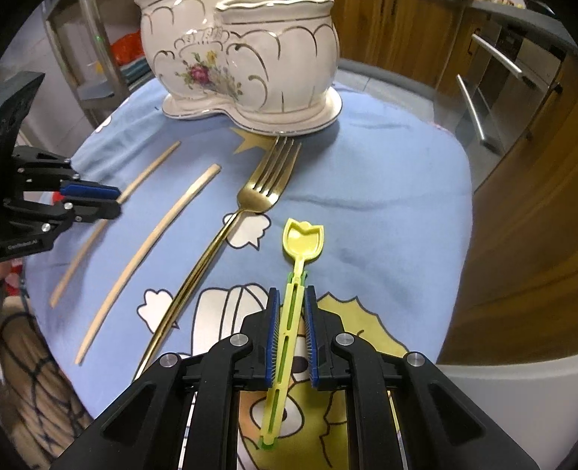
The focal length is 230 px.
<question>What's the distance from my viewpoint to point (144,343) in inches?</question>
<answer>4.4in</answer>
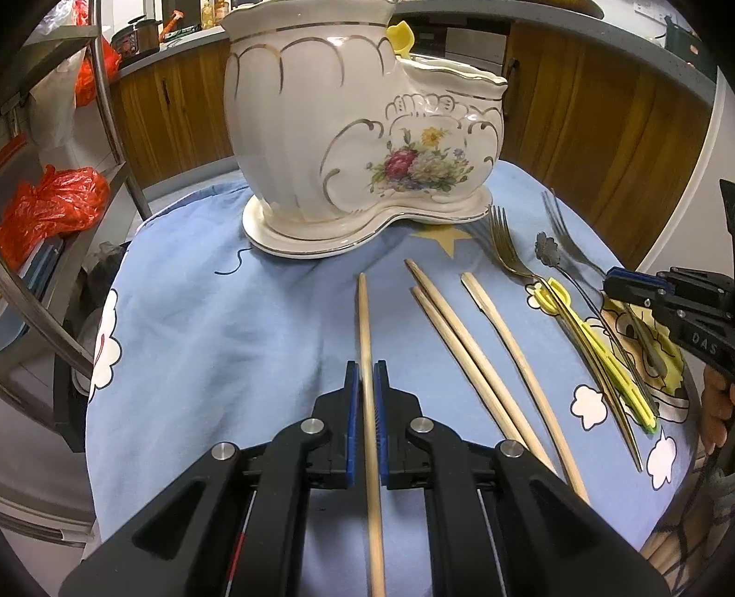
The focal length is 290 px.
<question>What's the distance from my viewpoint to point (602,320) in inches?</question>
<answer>6.1in</answer>
